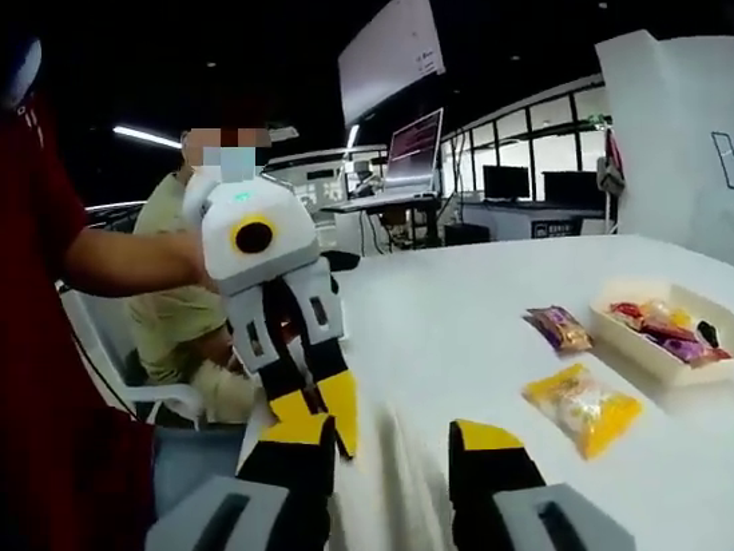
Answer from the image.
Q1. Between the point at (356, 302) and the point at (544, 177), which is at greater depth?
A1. The point at (544, 177).

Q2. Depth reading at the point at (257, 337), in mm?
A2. 170 mm.

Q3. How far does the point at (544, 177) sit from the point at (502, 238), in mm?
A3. 1709 mm.

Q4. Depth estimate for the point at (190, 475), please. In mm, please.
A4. 172 mm.

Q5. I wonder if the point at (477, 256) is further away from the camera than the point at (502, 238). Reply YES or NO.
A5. NO.

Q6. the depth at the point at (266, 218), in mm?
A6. 153 mm.

